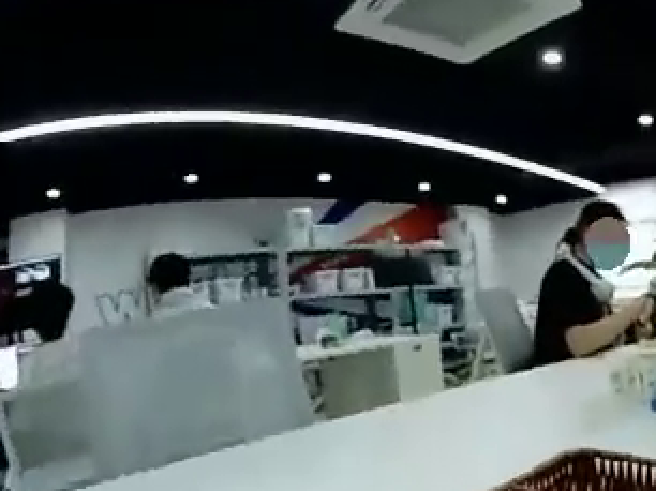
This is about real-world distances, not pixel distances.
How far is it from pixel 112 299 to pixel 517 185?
16.030 feet

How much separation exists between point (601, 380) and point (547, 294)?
26.12 inches

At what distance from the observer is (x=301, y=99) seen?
343.6 centimetres

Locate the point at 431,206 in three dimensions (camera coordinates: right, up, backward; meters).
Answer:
(1.308, 0.511, -5.786)

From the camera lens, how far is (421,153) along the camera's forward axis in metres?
4.775

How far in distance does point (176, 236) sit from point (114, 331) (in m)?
4.016

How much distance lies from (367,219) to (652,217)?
3317 millimetres

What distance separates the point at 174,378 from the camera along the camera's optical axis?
2.661 ft

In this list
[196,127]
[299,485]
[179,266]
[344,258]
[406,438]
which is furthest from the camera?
[344,258]

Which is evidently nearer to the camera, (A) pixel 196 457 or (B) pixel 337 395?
(A) pixel 196 457

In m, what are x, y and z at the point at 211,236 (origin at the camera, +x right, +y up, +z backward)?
(-1.259, 0.155, -4.784)

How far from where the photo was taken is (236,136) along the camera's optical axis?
4.065 m

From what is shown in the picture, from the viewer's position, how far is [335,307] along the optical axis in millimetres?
4227

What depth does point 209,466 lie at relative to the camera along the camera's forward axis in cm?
61.8

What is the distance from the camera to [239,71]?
116.34 inches

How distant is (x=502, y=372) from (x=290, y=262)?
10.872 ft

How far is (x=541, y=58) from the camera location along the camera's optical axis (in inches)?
109.46

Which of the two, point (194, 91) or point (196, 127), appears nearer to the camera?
point (194, 91)

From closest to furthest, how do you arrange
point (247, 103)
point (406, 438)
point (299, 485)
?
point (299, 485), point (406, 438), point (247, 103)

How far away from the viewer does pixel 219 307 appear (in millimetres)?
902

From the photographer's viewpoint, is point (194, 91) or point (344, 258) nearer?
point (194, 91)

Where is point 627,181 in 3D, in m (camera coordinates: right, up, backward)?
(3.329, 0.972, -4.468)

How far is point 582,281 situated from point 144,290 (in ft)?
13.138
